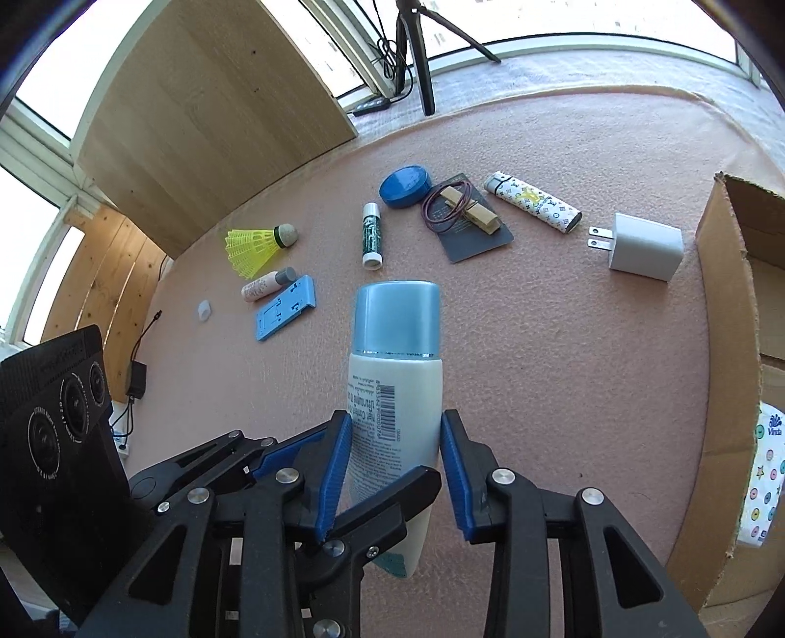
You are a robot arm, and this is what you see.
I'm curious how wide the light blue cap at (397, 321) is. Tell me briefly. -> 3.3 centimeters wide.
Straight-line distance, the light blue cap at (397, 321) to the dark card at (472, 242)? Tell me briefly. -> Best guess: 13.2 centimeters.
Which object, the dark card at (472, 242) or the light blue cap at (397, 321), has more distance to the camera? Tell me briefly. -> the dark card
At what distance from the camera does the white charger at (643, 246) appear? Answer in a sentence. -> Its depth is about 12.2 centimeters.
